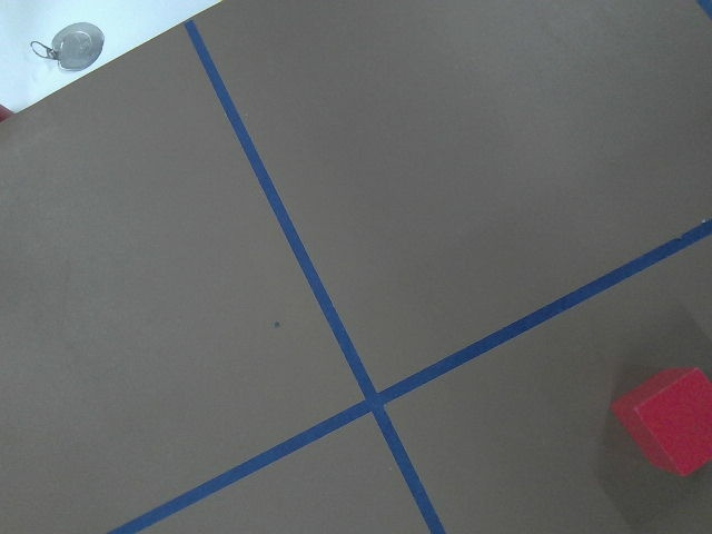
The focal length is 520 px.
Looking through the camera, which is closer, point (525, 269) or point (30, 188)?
point (525, 269)

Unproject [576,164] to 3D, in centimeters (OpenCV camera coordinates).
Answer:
(18.0, -8.6, 42.1)

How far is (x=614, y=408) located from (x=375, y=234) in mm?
223

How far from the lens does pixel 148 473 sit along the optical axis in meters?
0.418

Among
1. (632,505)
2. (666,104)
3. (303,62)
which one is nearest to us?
(632,505)

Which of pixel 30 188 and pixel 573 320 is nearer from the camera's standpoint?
pixel 573 320

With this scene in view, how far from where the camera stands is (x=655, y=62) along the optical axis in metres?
0.429

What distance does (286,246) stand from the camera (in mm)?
441

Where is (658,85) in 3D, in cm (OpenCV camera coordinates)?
(25.0, -15.2, 42.5)

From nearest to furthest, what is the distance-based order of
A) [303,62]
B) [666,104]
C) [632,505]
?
[632,505]
[666,104]
[303,62]

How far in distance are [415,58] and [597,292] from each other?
0.253 m

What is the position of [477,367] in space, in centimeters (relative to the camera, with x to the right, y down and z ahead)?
(9.4, 7.6, 40.0)

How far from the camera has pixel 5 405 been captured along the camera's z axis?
447mm

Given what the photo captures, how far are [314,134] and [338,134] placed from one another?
2.2 cm

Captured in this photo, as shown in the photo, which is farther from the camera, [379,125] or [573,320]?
[379,125]

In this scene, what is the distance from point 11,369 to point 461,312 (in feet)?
1.289

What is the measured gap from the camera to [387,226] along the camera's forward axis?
1.419ft

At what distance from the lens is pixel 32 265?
47.1 centimetres

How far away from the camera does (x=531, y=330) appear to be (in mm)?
400

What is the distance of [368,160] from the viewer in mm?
447

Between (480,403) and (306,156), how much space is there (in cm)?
25.2

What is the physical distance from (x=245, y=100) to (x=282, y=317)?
20.5cm

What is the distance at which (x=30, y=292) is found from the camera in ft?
1.529
